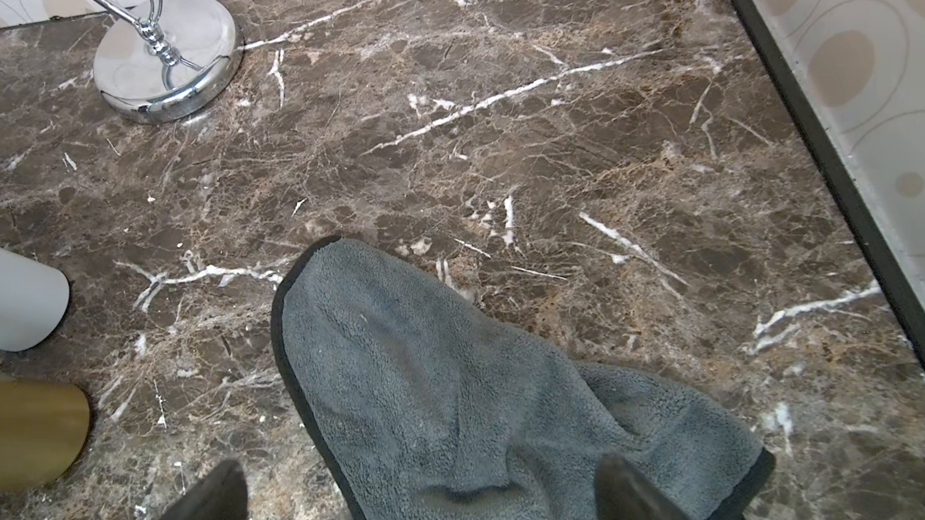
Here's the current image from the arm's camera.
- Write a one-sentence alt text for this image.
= A grey cloth with dark edging lies on a brown marble-patterned surface, seen from above.
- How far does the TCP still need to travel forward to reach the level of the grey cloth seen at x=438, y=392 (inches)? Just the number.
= 4.8
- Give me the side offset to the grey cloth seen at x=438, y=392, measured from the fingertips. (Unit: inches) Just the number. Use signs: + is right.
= +0.4
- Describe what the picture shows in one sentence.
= A view from above of a brown, white-veined surface with a crumpled grey cloth, a round shiny metal base, and a white and a gold object at the left edge.
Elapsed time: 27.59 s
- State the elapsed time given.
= 27.59 seconds
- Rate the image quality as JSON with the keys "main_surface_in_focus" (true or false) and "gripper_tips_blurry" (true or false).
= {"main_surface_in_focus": true, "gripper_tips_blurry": true}
